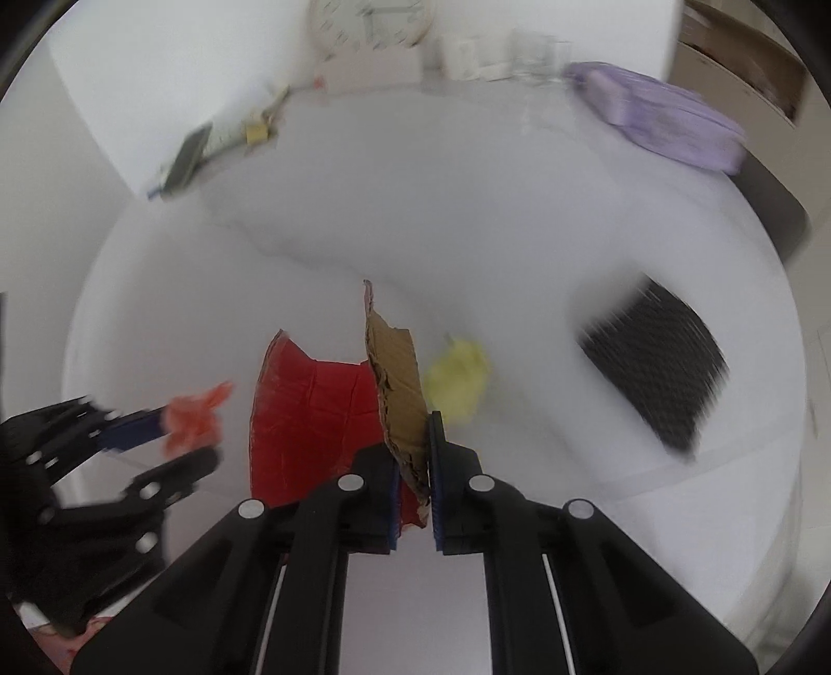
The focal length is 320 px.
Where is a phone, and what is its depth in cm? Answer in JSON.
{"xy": [187, 155], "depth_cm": 39.8}
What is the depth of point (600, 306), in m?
0.232
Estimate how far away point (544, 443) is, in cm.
19.5
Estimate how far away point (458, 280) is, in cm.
25.5
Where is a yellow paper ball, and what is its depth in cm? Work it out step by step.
Location: (460, 381)
Endpoints: (433, 362), (481, 399)
Apparent span = sqrt((481 - 433)^2 + (399 - 362)^2) = 61 px
True span ≈ 4.1 cm
Depth = focal length * true span / apparent span = 320 * 4.1 / 61 = 21.5 cm
